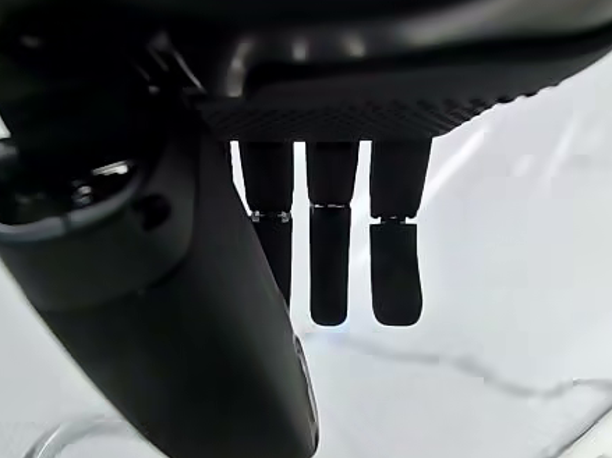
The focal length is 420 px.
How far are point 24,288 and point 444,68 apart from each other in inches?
2.28

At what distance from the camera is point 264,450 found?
0.069 m

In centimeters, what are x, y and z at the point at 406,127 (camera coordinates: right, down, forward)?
(1.7, -1.7, 7.5)

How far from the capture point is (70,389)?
1.572 ft

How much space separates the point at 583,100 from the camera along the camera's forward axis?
1.577ft

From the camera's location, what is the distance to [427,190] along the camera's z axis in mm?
511

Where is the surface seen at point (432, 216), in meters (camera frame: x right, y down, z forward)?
(0.150, -0.014, 0.499)

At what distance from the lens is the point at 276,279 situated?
156 millimetres

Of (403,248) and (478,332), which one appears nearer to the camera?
(403,248)

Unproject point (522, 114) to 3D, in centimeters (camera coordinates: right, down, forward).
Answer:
(25.0, -13.1, 49.9)

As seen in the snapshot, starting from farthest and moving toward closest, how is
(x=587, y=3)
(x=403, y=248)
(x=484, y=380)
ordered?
(x=484, y=380) → (x=403, y=248) → (x=587, y=3)

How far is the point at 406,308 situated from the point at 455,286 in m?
0.358

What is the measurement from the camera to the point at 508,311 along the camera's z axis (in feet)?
1.451

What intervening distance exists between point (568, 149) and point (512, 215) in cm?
9.3

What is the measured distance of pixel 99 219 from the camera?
1.86 inches

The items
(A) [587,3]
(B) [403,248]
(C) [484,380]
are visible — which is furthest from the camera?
(C) [484,380]

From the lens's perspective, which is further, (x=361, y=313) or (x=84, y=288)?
(x=361, y=313)

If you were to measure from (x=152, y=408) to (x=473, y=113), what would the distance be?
6.7 centimetres

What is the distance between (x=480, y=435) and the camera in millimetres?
416

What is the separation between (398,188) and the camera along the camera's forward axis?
0.128m

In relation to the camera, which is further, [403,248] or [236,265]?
[403,248]

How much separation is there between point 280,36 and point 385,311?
0.350 feet

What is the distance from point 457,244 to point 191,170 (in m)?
0.468
